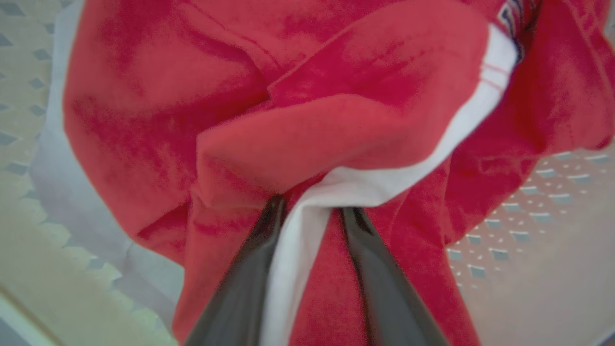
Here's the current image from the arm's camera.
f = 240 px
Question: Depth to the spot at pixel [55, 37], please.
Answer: Somewhere near 9.9 cm.

